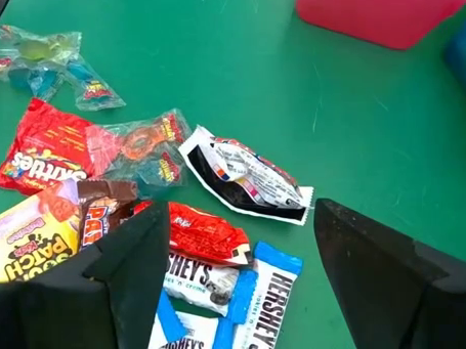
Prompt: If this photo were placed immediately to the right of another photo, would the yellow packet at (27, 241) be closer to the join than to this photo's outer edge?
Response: yes

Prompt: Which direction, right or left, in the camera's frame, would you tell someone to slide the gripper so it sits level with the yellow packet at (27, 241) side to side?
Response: left

